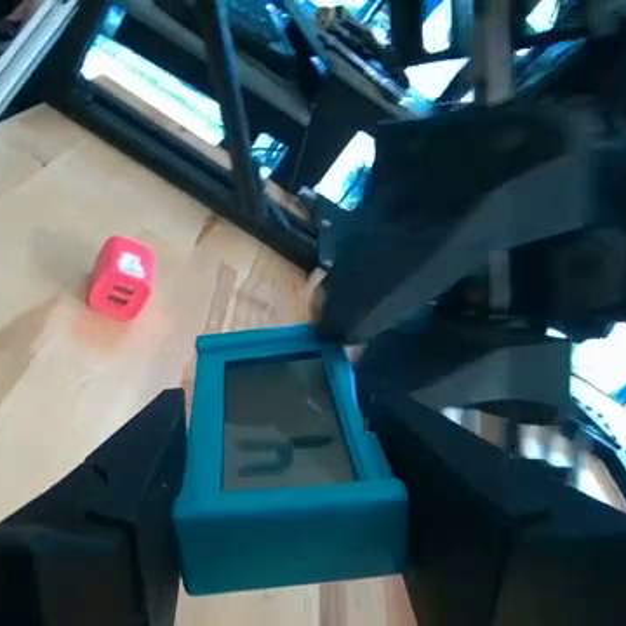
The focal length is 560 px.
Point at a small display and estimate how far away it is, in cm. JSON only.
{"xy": [284, 435], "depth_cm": 9.3}
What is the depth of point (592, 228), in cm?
16.0
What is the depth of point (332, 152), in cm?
85.2
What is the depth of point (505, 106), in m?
0.147
